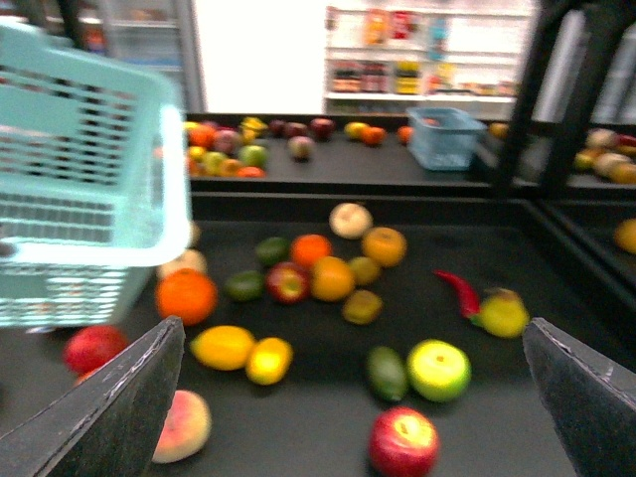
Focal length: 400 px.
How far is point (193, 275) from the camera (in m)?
0.69
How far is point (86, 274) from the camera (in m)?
0.36
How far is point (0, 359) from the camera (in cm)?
61.7
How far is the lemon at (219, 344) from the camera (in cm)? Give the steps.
True span ≈ 8.7 cm
Edges: (198, 334), (248, 358)
Span in pixels = √((248 - 198)² + (358 - 334)²) = 55 px
Distance from the camera = focal length · true span / span in pixels = 400 · 8.7 / 55 = 63.3 cm
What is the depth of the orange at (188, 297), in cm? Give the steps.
True span ≈ 10.3 cm
Edges: (155, 297), (217, 297)
Span in pixels = 217 - 155 = 62 px
Distance from the camera = focal length · true span / span in pixels = 400 · 10.3 / 62 = 66.5 cm
